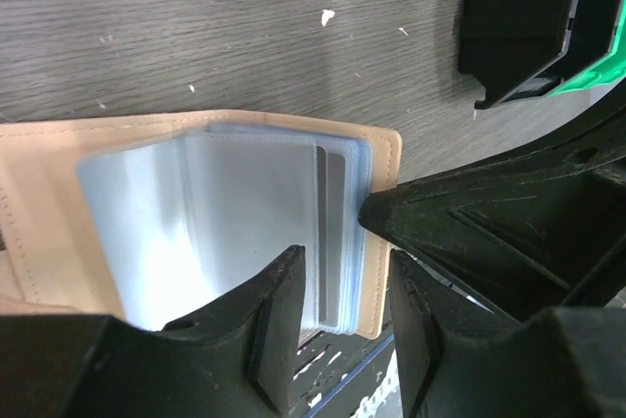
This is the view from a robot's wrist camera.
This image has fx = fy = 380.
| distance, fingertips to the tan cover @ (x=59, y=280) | 0.107 m |
